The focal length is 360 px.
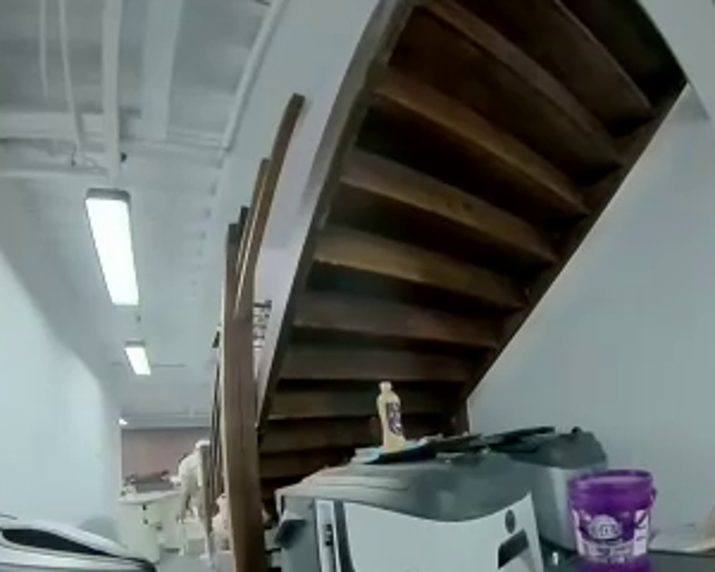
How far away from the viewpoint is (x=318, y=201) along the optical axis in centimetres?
116.8

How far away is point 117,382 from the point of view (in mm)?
4221

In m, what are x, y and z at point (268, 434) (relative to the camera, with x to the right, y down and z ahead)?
(-0.483, 0.752, 1.757)

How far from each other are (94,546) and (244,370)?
165.6 centimetres

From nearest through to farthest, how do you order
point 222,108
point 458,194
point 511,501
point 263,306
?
point 511,501 → point 458,194 → point 222,108 → point 263,306

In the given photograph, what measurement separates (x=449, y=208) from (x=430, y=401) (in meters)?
1.22

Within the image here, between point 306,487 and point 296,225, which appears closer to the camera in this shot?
point 306,487

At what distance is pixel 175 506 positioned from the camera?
12.300 ft

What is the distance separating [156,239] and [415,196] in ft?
6.53

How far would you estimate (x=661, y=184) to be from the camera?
1.34 metres

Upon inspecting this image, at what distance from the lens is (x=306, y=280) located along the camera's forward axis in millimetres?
1296

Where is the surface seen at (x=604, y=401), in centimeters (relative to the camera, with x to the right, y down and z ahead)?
(111.3, 46.1, 135.2)

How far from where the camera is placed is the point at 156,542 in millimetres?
3244

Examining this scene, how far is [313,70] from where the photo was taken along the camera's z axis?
1.28 m

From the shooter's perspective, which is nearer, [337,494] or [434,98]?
[337,494]

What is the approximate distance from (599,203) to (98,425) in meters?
5.12

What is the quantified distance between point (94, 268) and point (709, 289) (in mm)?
3741

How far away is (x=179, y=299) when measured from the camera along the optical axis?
126.96 inches

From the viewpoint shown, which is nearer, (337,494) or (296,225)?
(337,494)

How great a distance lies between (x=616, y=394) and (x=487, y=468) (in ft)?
3.47

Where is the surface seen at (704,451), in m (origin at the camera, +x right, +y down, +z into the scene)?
(1.340, 0.536, 0.926)

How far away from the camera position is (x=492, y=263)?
168.9cm

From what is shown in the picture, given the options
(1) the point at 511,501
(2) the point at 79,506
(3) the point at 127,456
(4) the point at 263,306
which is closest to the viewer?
(1) the point at 511,501
